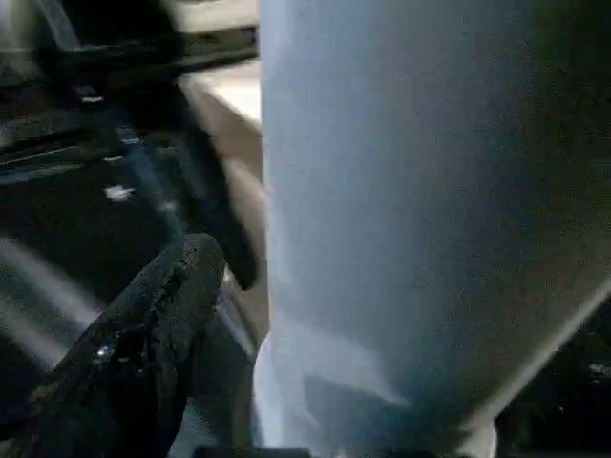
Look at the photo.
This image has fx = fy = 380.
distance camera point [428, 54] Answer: 1.5 in.
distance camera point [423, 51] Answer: 1.5 in.
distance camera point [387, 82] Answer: 1.6 in.
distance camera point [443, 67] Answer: 1.6 in.
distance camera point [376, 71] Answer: 1.6 in.
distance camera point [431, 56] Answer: 1.5 in.
